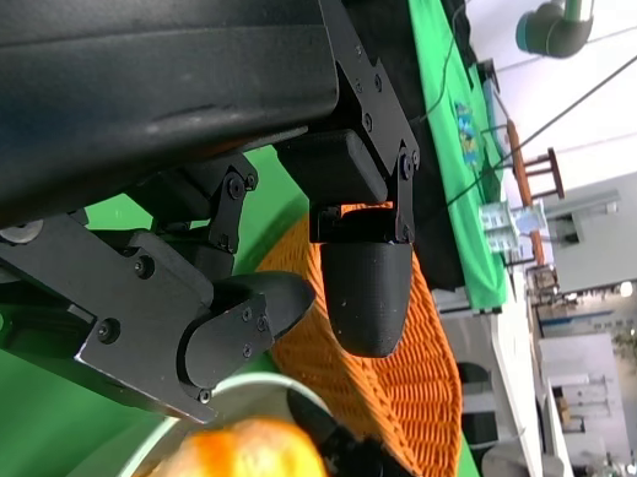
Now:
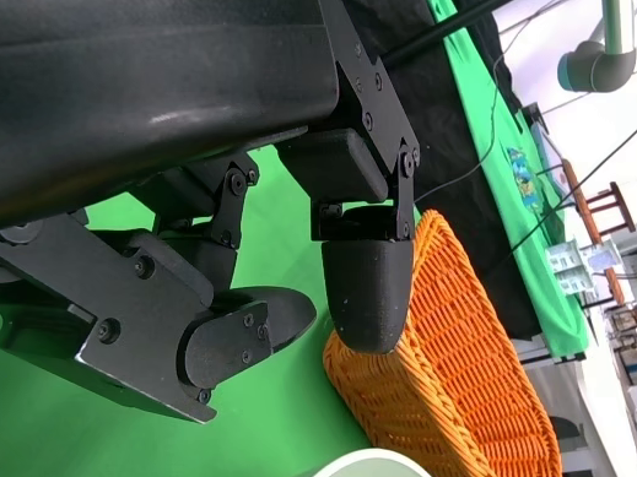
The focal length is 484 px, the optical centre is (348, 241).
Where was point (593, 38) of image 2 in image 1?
[554, 1]
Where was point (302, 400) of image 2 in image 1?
hidden
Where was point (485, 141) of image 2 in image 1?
[434, 92]
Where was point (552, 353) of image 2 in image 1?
[472, 306]
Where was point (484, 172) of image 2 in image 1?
[429, 124]
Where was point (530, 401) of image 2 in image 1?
[442, 350]
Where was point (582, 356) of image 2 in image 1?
[499, 310]
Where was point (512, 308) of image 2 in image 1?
[439, 260]
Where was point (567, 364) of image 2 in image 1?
[484, 317]
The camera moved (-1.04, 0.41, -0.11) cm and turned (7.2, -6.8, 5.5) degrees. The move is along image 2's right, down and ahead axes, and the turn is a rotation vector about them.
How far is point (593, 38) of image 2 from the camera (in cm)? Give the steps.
Same point in image 1: (554, 1)
Lens distortion: small
With the camera's turn undone = (554, 1) rotated by (-7.2, 6.8, -5.5) degrees = (590, 41)
Parallax in x = 590 - 593 = -3 px, too small to triangulate
Estimated depth ~ 131.6 cm
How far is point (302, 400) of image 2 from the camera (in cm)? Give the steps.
Same point in image 1: hidden, so can't triangulate
Estimated depth ~ 32.2 cm
